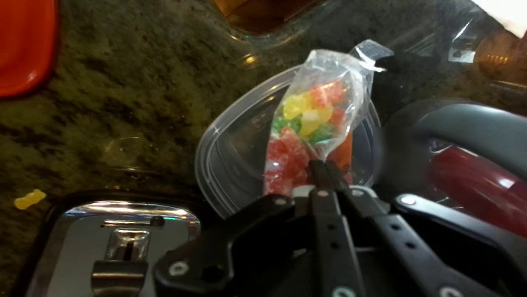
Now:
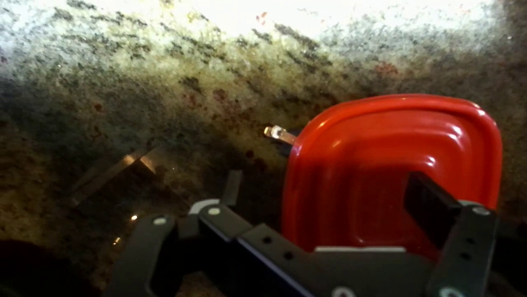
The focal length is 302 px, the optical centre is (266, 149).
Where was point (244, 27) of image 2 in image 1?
out of view
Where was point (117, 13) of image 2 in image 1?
out of view
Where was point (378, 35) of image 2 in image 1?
out of view
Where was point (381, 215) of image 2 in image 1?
out of view
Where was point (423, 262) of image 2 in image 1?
on the gripper
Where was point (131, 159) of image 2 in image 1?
out of view
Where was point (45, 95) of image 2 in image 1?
out of view
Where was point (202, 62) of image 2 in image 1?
out of view
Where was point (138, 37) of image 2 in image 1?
out of view
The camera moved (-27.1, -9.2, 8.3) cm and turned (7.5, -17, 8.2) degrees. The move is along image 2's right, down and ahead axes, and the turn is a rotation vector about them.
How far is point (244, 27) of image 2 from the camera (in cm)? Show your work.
Match in image 1: out of view, so can't triangulate
Estimated depth ≈ 19.5 cm
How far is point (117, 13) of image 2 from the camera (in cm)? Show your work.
Match in image 1: out of view, so can't triangulate
Estimated depth ≈ 19.2 cm
